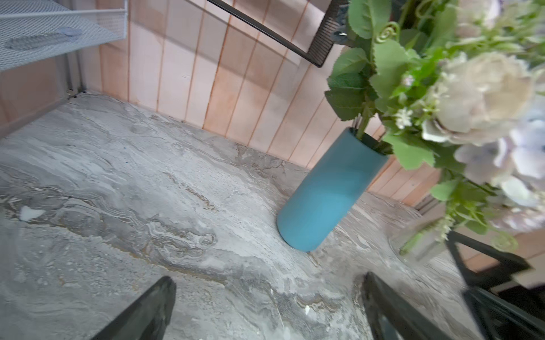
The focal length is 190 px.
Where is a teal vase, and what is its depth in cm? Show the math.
Location: (339, 178)
Endpoints: (288, 243), (371, 137)
Span in pixels = sqrt((371 - 288)**2 + (243 - 137)**2) = 135 px
Actual span ~ 21.7 cm
Depth = focal length * actual span / span in pixels = 190 * 21.7 / 135 = 30.5 cm
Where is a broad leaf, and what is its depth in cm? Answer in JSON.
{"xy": [368, 12], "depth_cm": 18.4}
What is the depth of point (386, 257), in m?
0.470
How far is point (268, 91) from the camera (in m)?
0.500
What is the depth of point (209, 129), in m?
0.544
